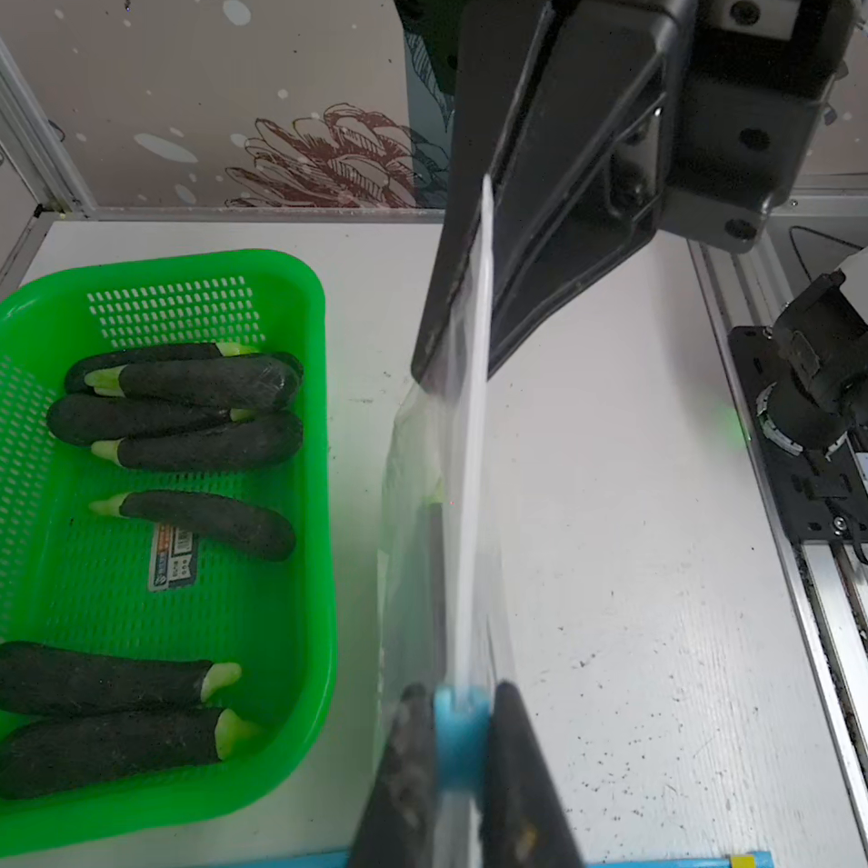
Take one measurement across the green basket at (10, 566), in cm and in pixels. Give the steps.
Actual size ≈ 37.9 cm
Edges: (59, 272), (80, 841)
Apparent size = √((80 − 59)² + (841 − 272)²) = 569 px
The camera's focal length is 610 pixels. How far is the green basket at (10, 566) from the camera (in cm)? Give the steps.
Distance from the camera = focal length × actual size ÷ apparent size = 610 × 37.9 ÷ 569 = 40.6 cm
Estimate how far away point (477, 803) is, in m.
0.080
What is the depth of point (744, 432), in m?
0.535
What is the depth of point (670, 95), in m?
0.128
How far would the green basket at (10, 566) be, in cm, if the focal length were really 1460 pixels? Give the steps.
Distance from the camera = focal length × actual size ÷ apparent size = 1460 × 37.9 ÷ 569 = 97.2 cm
